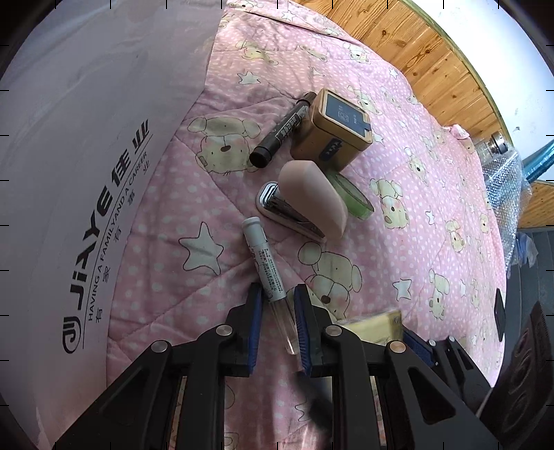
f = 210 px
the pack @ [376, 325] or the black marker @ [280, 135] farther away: black marker
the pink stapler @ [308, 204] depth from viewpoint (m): 0.120
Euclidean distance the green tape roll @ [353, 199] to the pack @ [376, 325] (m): 0.088
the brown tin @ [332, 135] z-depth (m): 0.138
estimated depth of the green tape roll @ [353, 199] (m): 0.139
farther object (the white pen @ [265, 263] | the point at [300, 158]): point at [300, 158]
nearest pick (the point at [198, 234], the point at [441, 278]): point at [198, 234]
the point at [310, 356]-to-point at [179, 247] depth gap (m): 0.041
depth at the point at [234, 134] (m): 0.149
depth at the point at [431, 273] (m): 0.194
